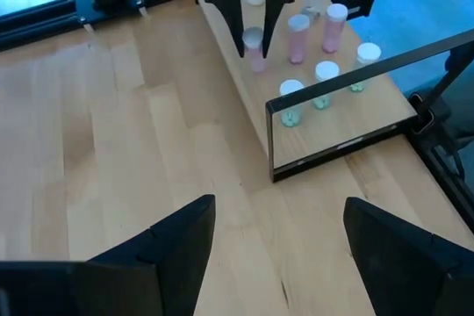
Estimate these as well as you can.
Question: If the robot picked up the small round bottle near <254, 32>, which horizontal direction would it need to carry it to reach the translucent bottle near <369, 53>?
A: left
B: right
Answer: B

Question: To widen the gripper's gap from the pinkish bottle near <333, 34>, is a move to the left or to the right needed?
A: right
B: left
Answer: B

